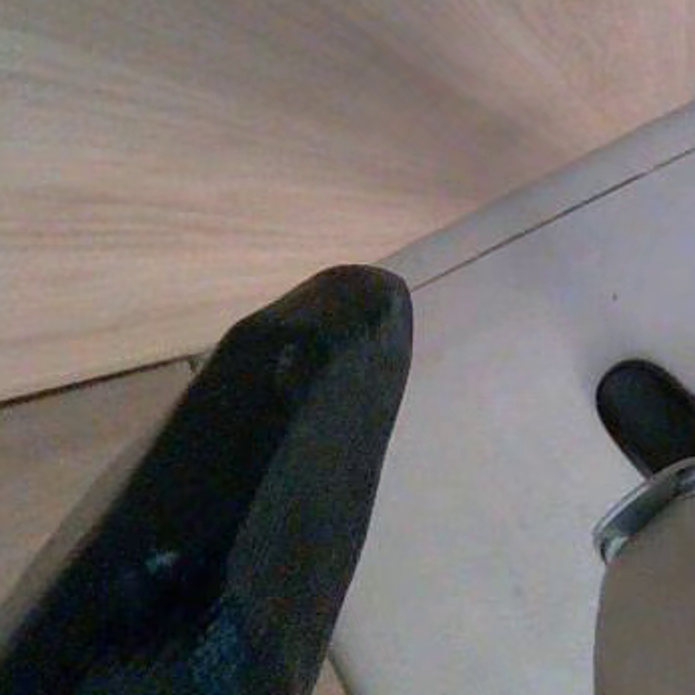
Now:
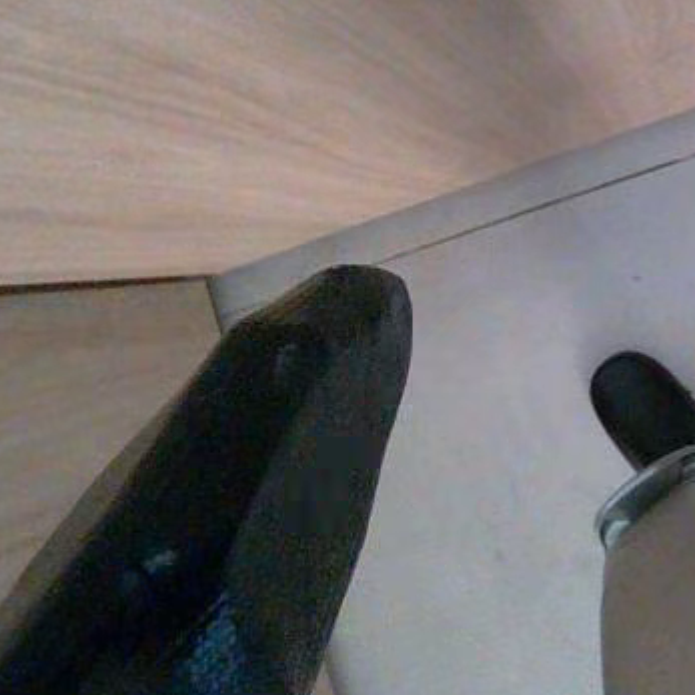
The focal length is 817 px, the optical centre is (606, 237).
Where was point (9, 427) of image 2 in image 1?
[1, 544]
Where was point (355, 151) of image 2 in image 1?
[306, 226]
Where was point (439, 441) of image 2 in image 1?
[442, 485]
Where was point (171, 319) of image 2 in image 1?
[156, 404]
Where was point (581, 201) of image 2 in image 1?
[550, 228]
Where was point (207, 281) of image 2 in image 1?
[186, 361]
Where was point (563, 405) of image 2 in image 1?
[562, 428]
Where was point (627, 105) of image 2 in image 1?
[578, 132]
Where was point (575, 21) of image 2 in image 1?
[498, 78]
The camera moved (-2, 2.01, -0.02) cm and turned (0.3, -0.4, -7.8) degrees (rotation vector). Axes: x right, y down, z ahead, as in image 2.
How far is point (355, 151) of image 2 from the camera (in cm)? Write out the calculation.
Same point in image 1: (306, 226)
Lens distortion: small
Without the rotation = (306, 226) rotated by (-0.3, 0.4, 7.8) degrees = (316, 190)
Shift in x = 316 - 355 = -39 px
Pixels from centre = 316 - 606 = -290 px
Depth = (focal length × move right - pixels from centre × move ahead) / shift = (817 × (-2) - (-290) × (-0.02)) / (-39) = (-1634 - 5.8) / (-39) = -1639.8 / (-39) = 42.0 cm
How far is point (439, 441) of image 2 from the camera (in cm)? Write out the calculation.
Same point in image 1: (442, 485)
Lens distortion: small
Without the rotation = (442, 485) rotated by (-0.3, 0.4, 7.8) degrees = (415, 465)
Shift in x = 415 - 439 = -24 px
Pixels from centre = 415 - 606 = -191 px
Depth = (focal length × move right - pixels from centre × move ahead) / shift = (817 × (-2) - (-191) × (-0.02)) / (-24) = (-1634 - 3.82) / (-24) = -1637.82 / (-24) = 68.2 cm
